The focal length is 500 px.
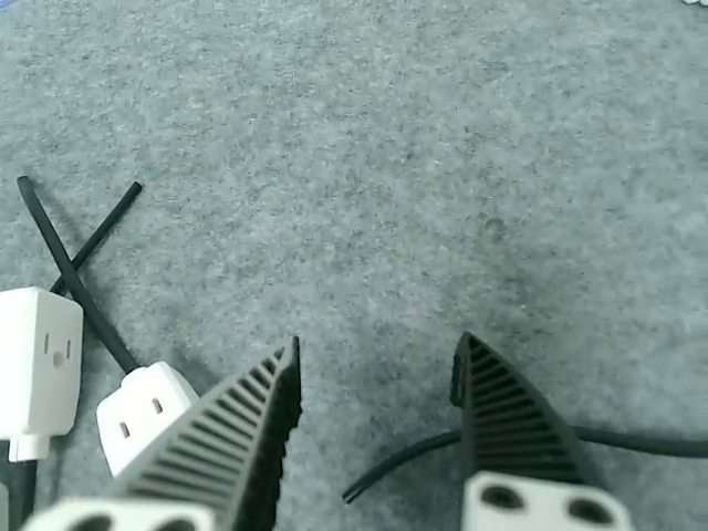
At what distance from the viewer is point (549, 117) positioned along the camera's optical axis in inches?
8.71

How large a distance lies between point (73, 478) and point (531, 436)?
6.16 inches

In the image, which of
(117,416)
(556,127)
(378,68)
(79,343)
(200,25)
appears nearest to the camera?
(117,416)

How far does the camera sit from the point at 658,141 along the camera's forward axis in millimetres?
210

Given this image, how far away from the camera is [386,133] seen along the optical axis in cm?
22.6

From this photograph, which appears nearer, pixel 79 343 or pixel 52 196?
pixel 79 343

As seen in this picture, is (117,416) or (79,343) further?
(79,343)

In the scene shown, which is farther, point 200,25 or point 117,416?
point 200,25

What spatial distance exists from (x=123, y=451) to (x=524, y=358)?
5.21 inches

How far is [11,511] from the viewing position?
16.3 cm

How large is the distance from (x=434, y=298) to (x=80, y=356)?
134 millimetres

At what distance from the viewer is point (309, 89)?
0.244 metres

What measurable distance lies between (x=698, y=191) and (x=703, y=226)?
0.053 feet

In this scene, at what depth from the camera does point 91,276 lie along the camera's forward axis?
207mm

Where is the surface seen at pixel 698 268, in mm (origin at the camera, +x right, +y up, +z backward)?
(126, 0, -182)

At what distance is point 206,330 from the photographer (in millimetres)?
190

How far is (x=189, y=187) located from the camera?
22.3 cm

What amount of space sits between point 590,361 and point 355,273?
8.8 centimetres

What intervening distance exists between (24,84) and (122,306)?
0.528 ft

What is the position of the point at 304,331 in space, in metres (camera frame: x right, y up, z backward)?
(-0.018, -0.024, -0.185)

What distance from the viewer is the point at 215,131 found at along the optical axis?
0.237 meters

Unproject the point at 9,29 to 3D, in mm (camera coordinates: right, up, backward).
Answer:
(-206, 143, -297)

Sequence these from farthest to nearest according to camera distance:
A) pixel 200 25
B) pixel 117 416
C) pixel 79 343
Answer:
pixel 200 25 > pixel 79 343 > pixel 117 416
